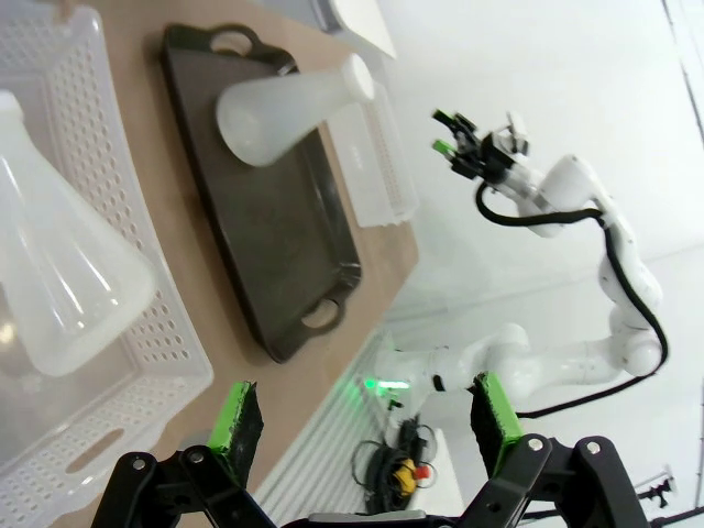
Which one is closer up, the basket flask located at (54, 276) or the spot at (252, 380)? basket flask located at (54, 276)
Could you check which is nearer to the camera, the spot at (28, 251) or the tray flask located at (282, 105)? spot at (28, 251)
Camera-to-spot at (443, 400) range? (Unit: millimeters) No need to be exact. 1796
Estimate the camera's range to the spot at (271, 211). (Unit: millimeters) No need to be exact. 499
